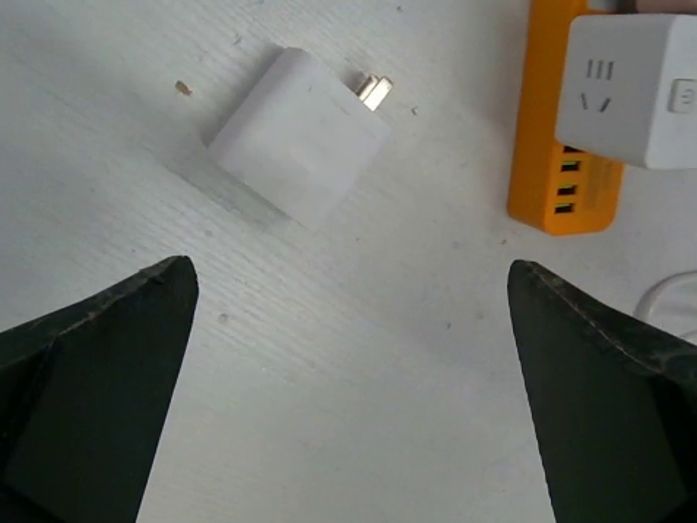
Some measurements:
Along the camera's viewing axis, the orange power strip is 11.5 in out.
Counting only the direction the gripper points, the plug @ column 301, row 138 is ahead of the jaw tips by 3.3 in.
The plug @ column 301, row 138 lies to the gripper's left.
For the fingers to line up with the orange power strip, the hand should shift 4.1 in to the right.
